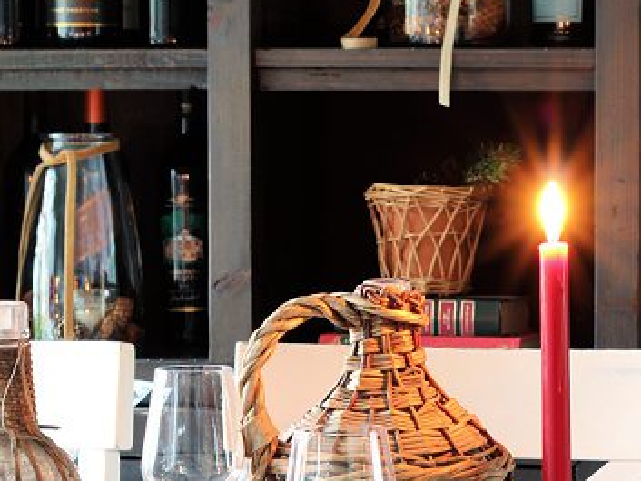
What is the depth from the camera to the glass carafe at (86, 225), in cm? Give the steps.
Edge pixels: (81, 134), (77, 341)
True span across the view ≈ 27.1 cm
Span in the image = √((81 - 77)² + (341 - 134)²) = 207 px
Focal length ≈ 4750 px
Distance = focal length × true span / span in the image = 4750 × 27.1 / 207 = 621.9 cm
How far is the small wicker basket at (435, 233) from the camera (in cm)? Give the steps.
Edge pixels: (364, 198), (491, 198)
True span across the view ≈ 15.7 cm
Span in the image = 491 - 364 = 127 px
Distance = focal length × true span / span in the image = 4750 × 15.7 / 127 = 587.2 cm
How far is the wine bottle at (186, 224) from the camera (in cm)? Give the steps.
Edge pixels: (181, 95), (185, 357)
True span across the view ≈ 34.7 cm
Span in the image = √((185 - 181)² + (357 - 95)²) = 262 px
Distance = focal length × true span / span in the image = 4750 × 34.7 / 262 = 629.1 cm
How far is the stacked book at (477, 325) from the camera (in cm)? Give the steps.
Edge pixels: (427, 321), (530, 321)
True span across the view ≈ 12.6 cm
Span in the image = 530 - 427 = 103 px
Distance = focal length × true span / span in the image = 4750 × 12.6 / 103 = 581.1 cm
